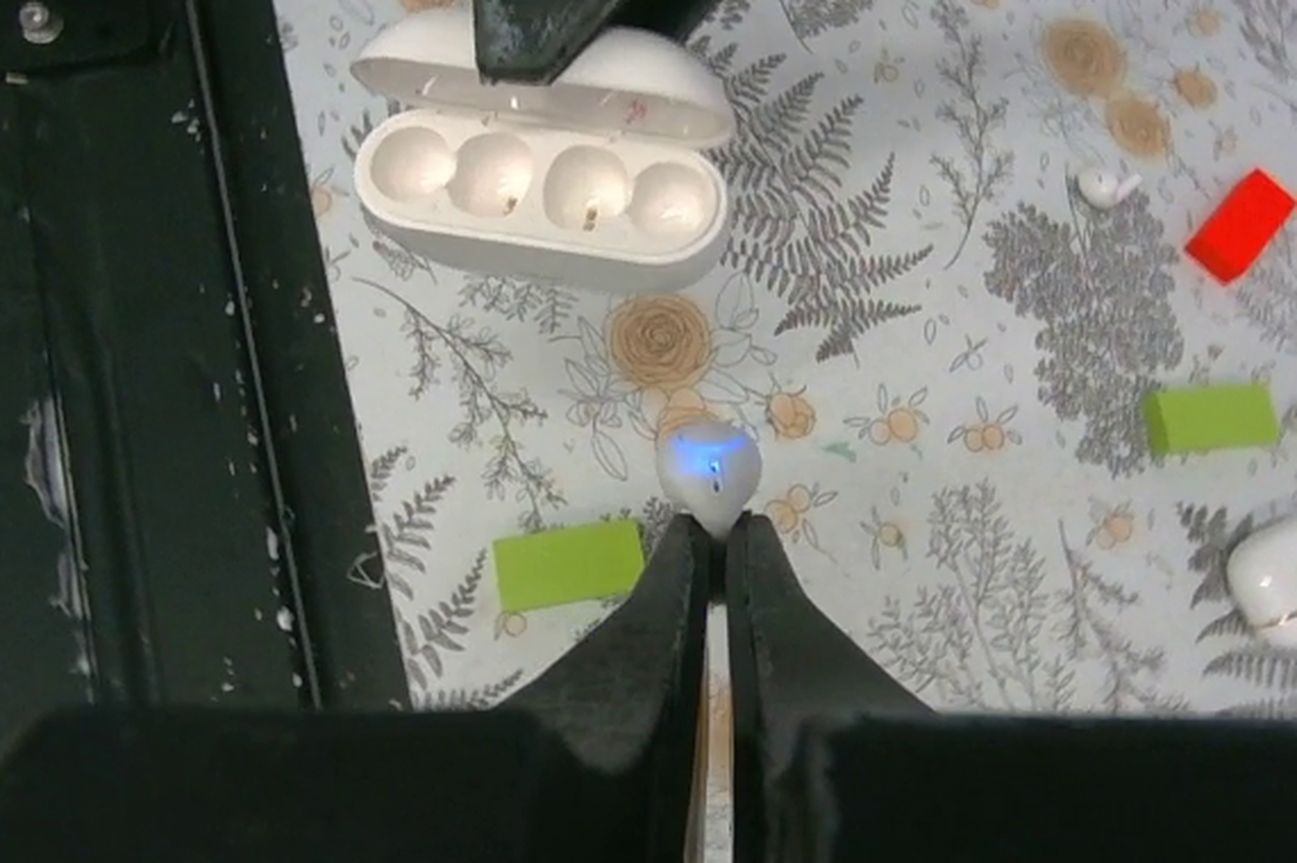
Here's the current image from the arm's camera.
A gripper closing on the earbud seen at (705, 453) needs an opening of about 1.6 cm.
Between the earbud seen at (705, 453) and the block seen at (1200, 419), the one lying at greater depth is the block.
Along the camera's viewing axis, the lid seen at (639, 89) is 15.5 cm out.
